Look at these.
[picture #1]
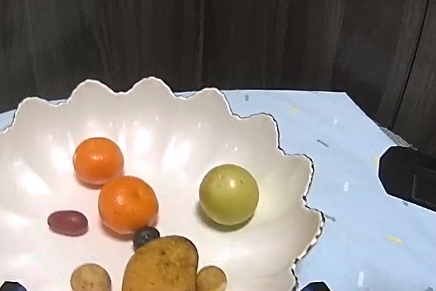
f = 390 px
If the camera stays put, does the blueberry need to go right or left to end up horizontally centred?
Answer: Right.
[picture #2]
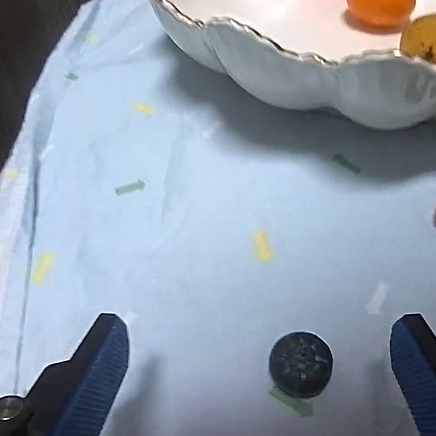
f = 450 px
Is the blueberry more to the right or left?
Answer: Right.
